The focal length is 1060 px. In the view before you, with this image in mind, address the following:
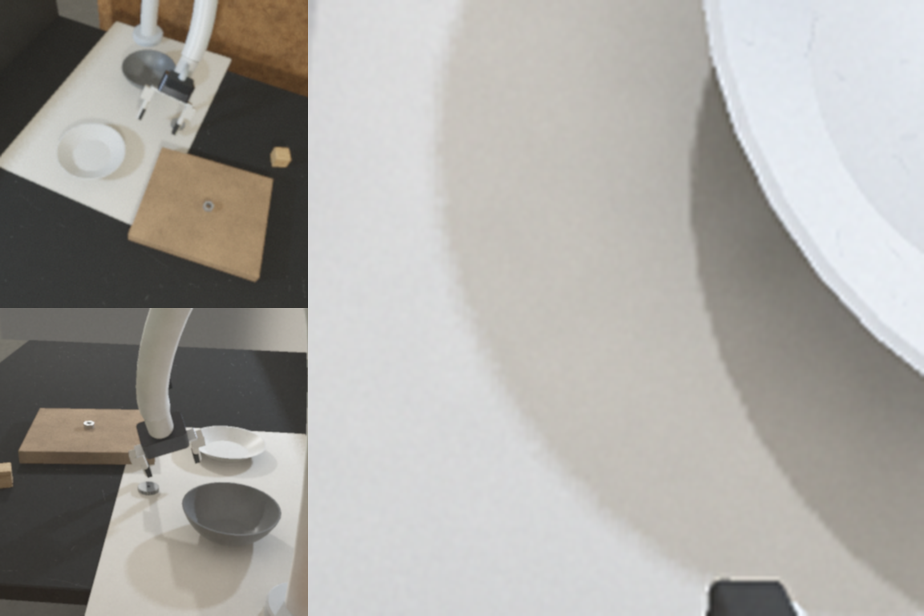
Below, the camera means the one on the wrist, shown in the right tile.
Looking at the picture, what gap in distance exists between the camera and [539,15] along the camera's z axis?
199mm

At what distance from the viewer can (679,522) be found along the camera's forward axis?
18.5cm

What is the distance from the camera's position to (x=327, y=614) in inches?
6.16

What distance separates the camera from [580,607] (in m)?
0.17

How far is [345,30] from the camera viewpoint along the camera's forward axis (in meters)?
0.18

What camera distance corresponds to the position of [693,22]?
21.3 centimetres

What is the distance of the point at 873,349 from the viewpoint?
211 mm

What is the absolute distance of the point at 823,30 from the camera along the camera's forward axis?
0.721ft

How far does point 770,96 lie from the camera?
0.646ft
